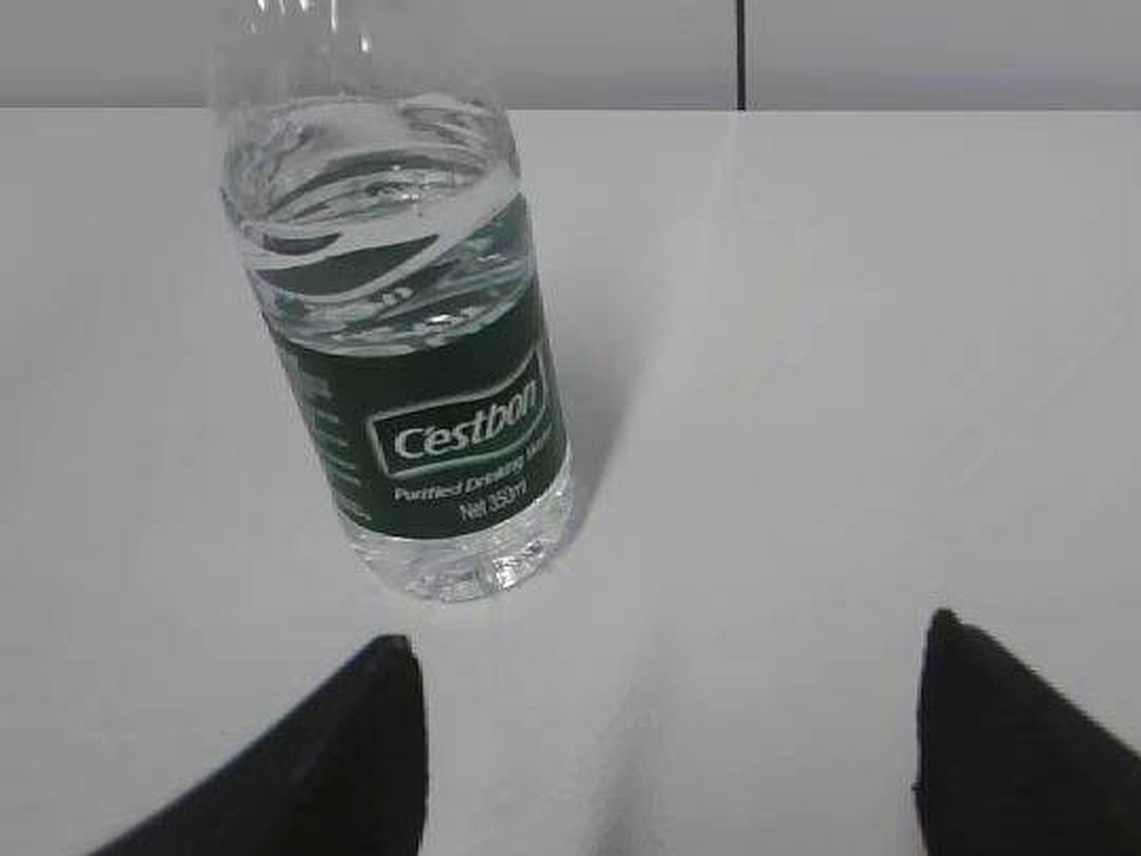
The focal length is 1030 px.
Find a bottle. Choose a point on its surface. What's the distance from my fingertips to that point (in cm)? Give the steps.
Where the fingertips would meet: pixel (671, 686), depth ≈ 12.1 cm
Bottle: pixel (404, 351), depth ≈ 21.2 cm
Forward = object depth - fingertip depth = 21.2 - 12.1 = 9.1 cm
Right of the fingertips ≈ -5.5 cm
Down from the fingertips ≈ -4.9 cm
Straight-line distance = √(forward² + right² + down²) = √(9.1² + (-5.5)² + (-4.9)²) = 11.7 cm
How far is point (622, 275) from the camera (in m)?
0.379
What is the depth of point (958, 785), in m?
0.106
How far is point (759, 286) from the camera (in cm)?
36.7
